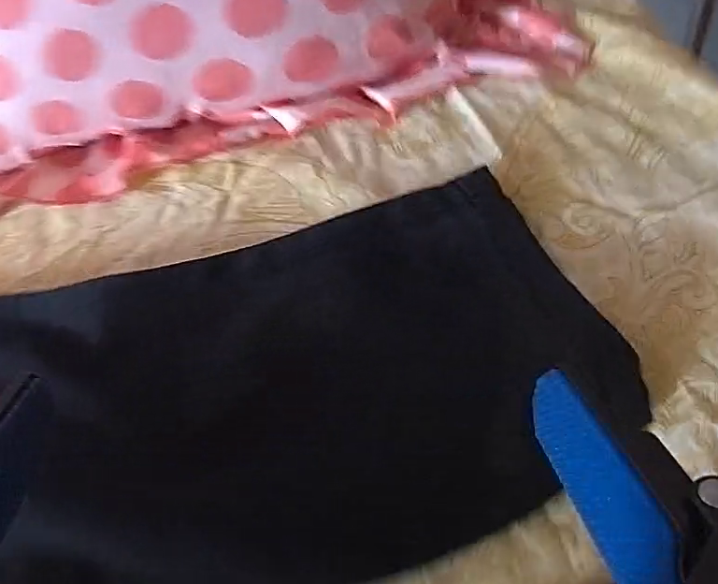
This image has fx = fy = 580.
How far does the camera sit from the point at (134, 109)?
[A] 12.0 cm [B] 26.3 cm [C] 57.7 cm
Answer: [B]
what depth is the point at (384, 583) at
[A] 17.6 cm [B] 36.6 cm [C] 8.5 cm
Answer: [A]
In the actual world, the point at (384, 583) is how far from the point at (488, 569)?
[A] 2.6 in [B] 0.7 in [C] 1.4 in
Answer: [C]
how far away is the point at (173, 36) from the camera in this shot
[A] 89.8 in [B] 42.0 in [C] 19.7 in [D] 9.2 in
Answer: [D]
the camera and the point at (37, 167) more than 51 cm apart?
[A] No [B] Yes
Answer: [A]
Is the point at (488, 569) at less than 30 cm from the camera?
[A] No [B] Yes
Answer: [B]
